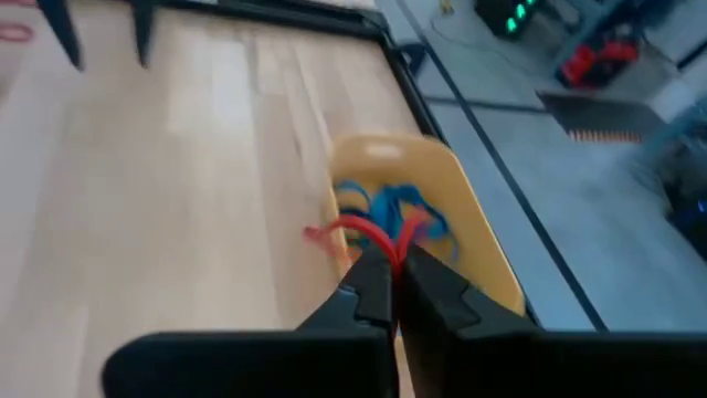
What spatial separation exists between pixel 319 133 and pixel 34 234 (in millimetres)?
299

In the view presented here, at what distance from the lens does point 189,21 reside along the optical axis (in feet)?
1.684

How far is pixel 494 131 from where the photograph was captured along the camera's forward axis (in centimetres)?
221.7

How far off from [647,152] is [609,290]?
160.9cm

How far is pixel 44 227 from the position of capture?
0.962ft

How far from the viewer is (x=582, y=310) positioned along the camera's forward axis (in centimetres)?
158.6

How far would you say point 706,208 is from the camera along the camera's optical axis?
2161mm

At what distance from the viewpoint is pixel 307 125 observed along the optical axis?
46.3 cm

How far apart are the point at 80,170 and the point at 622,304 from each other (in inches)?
83.81

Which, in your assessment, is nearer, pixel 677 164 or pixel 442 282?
pixel 442 282

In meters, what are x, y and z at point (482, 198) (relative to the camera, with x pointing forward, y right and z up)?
(1.815, 0.657, -0.011)

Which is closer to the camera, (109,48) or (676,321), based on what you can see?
(109,48)

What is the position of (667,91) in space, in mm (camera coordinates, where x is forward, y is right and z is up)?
(3549, 3151, 1048)

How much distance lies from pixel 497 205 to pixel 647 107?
8.489 ft

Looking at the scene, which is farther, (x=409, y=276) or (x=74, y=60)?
(x=74, y=60)

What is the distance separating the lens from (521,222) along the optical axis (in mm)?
1802

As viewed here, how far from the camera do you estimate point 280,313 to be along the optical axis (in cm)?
31.3

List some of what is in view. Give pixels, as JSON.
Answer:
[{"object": "red band", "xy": [379, 236]}]
